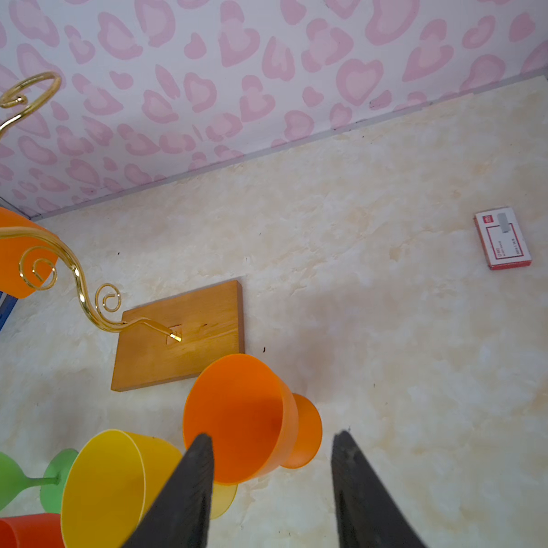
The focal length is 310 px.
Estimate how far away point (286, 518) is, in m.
0.330
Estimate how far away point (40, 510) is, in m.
0.438
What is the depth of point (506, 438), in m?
0.296
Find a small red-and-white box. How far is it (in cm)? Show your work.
Location: (504, 244)
Edge pixels: (493, 209), (511, 268)
Apparent size = √((511 − 493)² + (268 − 209)²) = 62 px
Actual size ≈ 7.3 cm
Depth = focal length × actual size / apparent size = 310 × 7.3 / 62 = 36.5 cm
